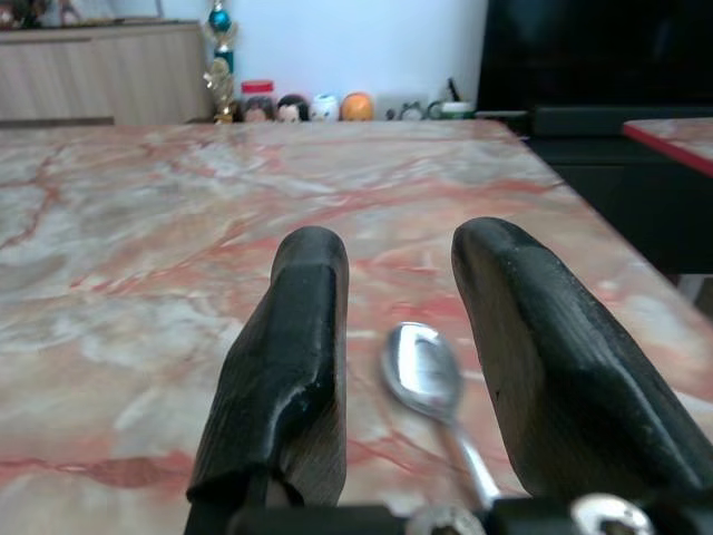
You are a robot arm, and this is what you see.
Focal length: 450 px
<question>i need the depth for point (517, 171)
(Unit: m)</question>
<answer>0.550m</answer>
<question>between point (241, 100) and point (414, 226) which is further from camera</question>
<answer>Point (241, 100)</answer>
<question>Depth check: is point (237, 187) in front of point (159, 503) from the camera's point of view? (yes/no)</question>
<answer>No</answer>
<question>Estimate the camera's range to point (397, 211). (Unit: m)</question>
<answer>0.449m</answer>
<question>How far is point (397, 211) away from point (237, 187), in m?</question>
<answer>0.199m</answer>
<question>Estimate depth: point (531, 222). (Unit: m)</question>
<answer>0.416m</answer>
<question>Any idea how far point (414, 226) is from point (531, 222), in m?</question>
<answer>0.111m</answer>
